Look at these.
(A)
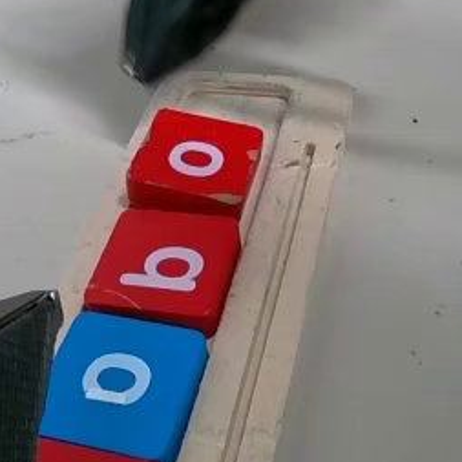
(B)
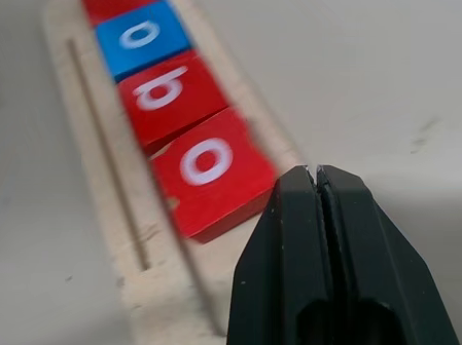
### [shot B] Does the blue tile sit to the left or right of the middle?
Left

